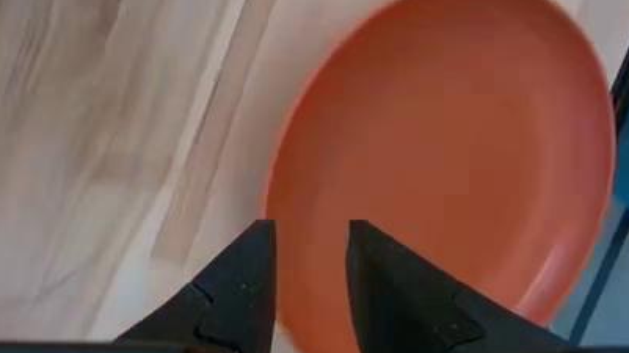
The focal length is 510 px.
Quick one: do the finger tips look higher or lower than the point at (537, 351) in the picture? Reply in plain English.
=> In the picture, the finger tips appear higher than the point at (537, 351).
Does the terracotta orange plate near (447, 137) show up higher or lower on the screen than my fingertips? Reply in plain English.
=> In the photo, the terracotta orange plate near (447, 137) appears higher than the fingertips.
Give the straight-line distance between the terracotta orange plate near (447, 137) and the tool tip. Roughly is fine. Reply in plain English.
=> 18 centimetres in a straight line.
